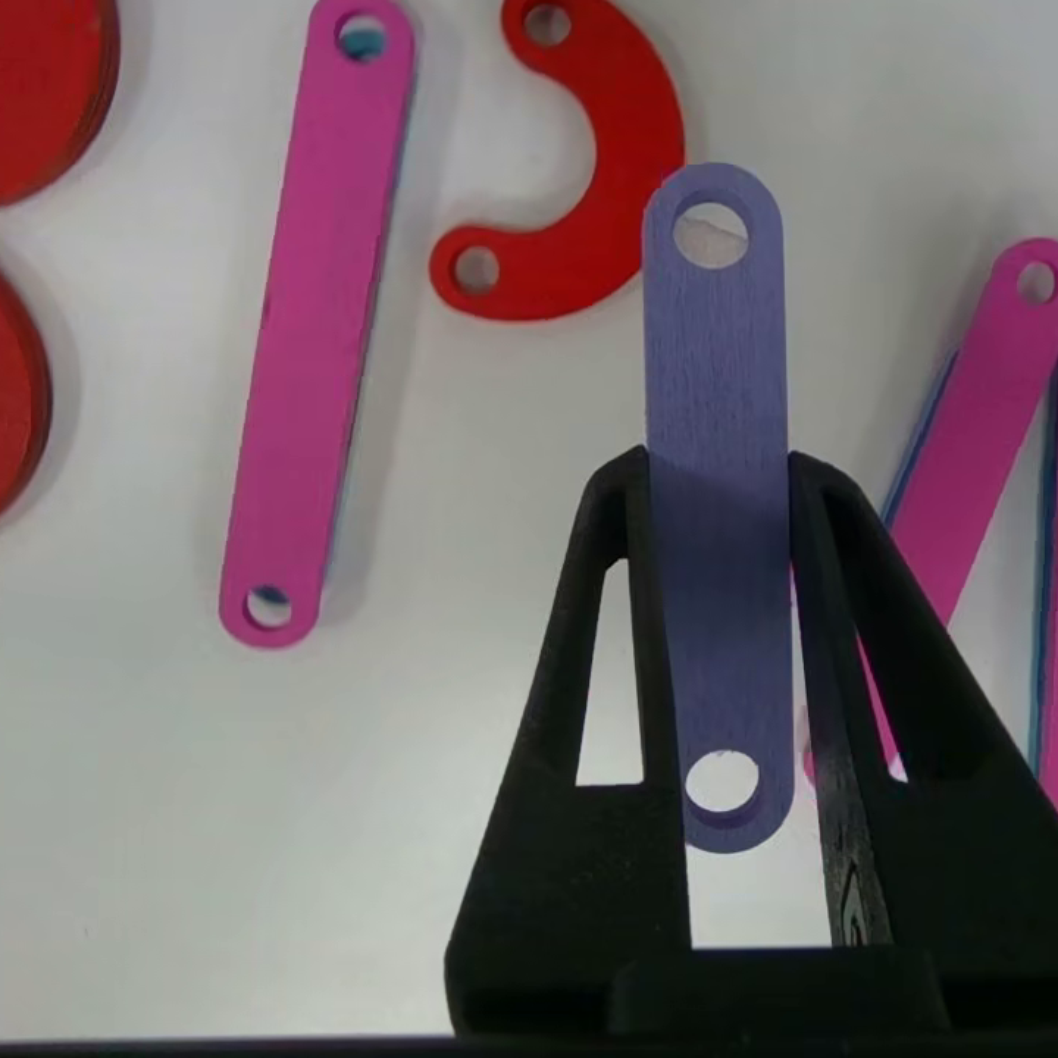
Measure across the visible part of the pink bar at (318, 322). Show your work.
Actual size ≈ 2.1 cm
Opposite edges: (263, 313), (368, 331)
Size in the image = √((368 - 263)² + (331 - 313)²) = 107 px
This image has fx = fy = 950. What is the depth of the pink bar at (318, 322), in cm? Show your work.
Depth = focal length · actual size / size in the image = 950 · 2.1 / 107 = 18.6 cm
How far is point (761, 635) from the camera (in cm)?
12.7
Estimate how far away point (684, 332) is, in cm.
12.3
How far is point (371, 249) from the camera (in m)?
0.187
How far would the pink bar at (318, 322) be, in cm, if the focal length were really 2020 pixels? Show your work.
Depth = focal length · actual size / size in the image = 2020 · 2.1 / 107 = 39.6 cm
